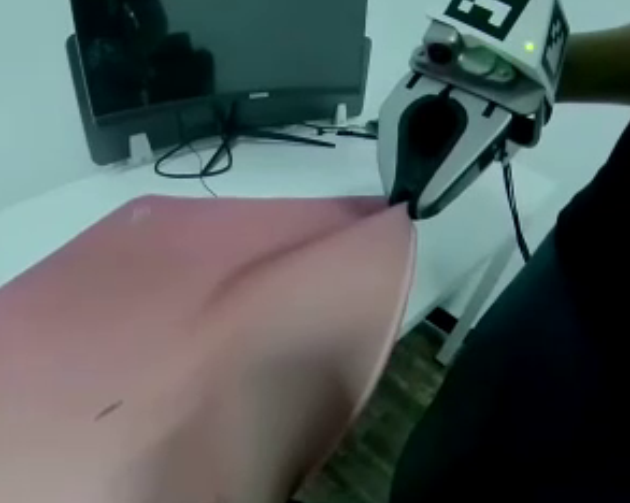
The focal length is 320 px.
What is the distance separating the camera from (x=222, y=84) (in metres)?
0.567

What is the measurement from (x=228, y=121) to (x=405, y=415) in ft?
3.551

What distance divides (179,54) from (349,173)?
34.4cm

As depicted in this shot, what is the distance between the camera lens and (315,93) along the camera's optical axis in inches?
29.00

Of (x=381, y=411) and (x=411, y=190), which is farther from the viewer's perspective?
(x=381, y=411)

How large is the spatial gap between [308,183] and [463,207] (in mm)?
251

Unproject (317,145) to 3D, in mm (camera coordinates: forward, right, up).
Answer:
(750, 8, 237)

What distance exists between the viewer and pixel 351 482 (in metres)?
0.853

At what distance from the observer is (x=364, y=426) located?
1.029m

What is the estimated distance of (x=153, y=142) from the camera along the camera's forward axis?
606mm

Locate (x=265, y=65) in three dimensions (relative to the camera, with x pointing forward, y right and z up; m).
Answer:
(0.616, -0.080, 0.359)

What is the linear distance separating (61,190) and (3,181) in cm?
10.9

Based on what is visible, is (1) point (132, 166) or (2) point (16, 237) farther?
(1) point (132, 166)

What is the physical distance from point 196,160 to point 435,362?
120.3 centimetres

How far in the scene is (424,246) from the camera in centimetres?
40.7

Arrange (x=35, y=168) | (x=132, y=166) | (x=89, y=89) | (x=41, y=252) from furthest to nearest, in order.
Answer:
(x=132, y=166)
(x=35, y=168)
(x=89, y=89)
(x=41, y=252)

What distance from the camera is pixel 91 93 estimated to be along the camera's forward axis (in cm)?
41.2

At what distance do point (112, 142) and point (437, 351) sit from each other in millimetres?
1376

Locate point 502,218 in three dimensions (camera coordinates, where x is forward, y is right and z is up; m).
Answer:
(0.544, 0.311, 0.067)

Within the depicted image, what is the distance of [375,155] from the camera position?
734 millimetres

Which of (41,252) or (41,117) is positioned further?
(41,117)

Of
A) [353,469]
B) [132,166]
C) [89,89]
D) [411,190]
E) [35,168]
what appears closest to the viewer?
[411,190]

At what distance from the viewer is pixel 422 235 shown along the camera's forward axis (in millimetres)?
430
